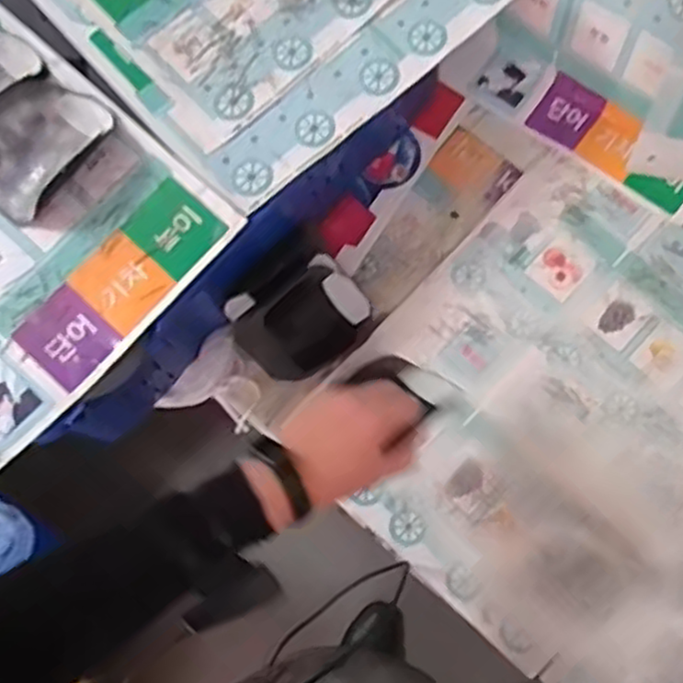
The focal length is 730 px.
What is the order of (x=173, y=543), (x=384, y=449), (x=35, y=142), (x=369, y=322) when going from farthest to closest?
(x=369, y=322)
(x=35, y=142)
(x=384, y=449)
(x=173, y=543)

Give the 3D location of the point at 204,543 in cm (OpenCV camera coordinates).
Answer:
(-10.1, 15.2, 54.1)

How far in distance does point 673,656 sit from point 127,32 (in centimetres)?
86.0

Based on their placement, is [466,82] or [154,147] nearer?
[154,147]

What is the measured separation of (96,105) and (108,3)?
12.0cm

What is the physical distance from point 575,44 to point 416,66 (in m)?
0.216

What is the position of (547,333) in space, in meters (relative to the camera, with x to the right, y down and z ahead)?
(0.238, -0.009, 0.820)

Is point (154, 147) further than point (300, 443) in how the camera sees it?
Yes

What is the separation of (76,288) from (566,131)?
0.589 metres

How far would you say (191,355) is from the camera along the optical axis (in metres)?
0.846

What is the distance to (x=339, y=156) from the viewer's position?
815mm

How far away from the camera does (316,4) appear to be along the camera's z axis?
2.626 feet

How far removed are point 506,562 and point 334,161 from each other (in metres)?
0.471

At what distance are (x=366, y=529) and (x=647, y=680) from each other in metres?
0.340

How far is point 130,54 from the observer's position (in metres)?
0.799

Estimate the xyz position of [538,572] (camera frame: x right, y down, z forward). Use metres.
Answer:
(0.213, 0.250, 0.745)

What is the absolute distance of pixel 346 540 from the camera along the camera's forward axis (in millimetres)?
800

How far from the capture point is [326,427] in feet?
1.902

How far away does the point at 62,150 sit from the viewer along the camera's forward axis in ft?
2.470

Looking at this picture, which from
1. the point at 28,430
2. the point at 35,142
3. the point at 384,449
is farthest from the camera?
the point at 35,142

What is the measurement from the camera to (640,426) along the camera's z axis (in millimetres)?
774

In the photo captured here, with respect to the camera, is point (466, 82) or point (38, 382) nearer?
point (38, 382)

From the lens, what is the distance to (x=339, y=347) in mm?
830
